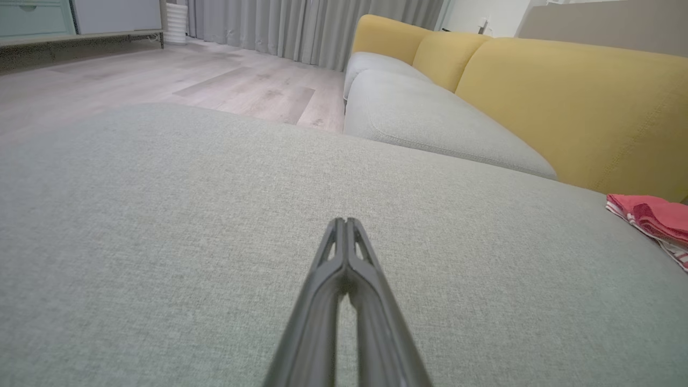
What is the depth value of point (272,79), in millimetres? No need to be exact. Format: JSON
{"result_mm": 2252}
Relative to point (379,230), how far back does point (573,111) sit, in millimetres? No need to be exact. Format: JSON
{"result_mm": 500}
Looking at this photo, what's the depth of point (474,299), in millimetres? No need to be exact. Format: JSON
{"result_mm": 197}
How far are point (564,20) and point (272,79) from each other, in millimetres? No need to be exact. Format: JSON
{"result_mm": 1998}
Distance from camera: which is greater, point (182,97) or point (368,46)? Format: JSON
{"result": "point (368,46)"}
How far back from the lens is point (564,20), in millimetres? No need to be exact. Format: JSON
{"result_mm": 1189}
